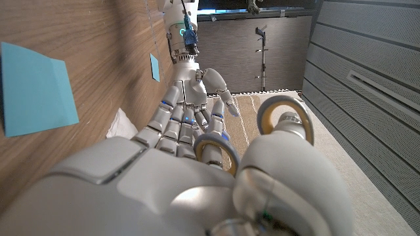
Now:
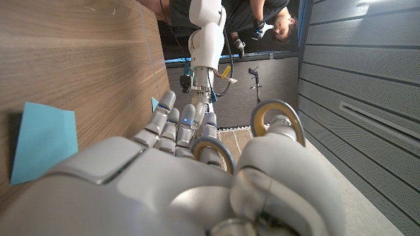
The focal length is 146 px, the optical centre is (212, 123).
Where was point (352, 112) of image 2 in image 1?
[359, 82]
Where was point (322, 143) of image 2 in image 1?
[322, 113]
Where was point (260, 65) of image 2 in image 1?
[269, 24]
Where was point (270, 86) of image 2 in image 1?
[277, 50]
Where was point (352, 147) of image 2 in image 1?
[351, 118]
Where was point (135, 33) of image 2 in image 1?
out of view
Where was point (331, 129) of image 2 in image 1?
[333, 99]
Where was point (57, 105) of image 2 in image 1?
[43, 52]
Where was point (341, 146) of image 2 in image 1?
[341, 117]
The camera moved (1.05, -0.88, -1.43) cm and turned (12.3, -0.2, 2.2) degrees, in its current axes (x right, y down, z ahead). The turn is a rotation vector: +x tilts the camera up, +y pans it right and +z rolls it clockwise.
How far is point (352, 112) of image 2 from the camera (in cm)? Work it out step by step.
In image 1: (359, 82)
Lens distortion: small
With the camera's turn undone = (359, 82) rotated by (-12.3, 0.2, -2.2) degrees = (353, 109)
Parallax in y = 109 − 112 = -3 px, too small to triangulate
Depth by eye ≈ 138.6 cm
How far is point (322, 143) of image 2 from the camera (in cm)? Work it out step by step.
In image 1: (322, 113)
Lens distortion: small
With the camera's turn undone = (322, 113) rotated by (-12.3, 0.2, -2.2) degrees = (324, 140)
Parallax in y = 140 − 143 = -3 px, too small to triangulate
Depth by eye ≈ 175.8 cm
